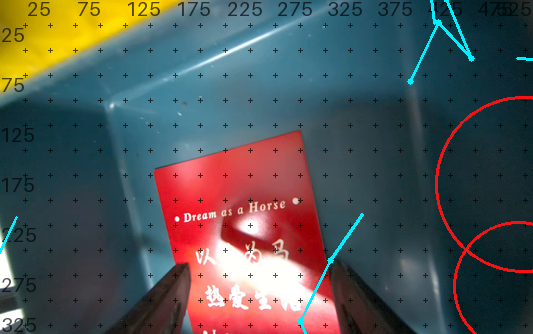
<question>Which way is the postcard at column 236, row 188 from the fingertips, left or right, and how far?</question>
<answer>Left 1.5 cm</answer>
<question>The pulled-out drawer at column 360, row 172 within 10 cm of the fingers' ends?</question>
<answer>Yes</answer>
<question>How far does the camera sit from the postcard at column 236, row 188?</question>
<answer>11.2 cm</answer>
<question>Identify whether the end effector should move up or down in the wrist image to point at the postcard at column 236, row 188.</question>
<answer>Up</answer>
